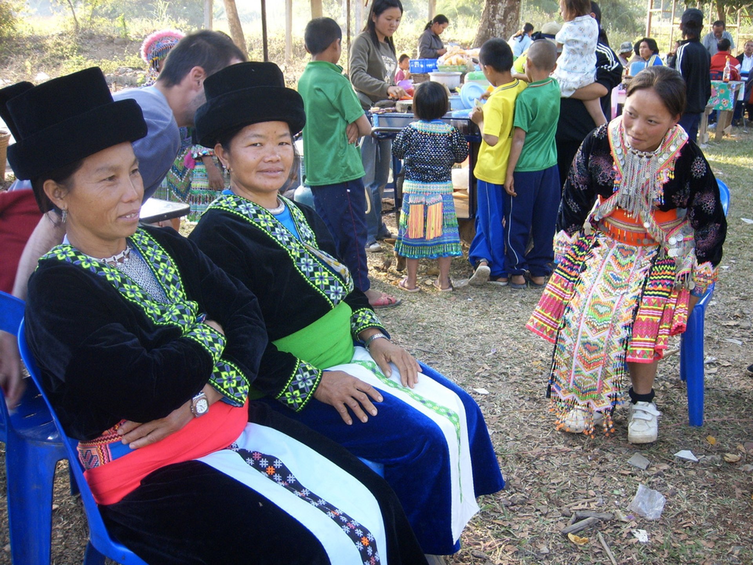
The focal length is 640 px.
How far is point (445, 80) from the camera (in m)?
6.887
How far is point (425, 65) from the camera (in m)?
7.801
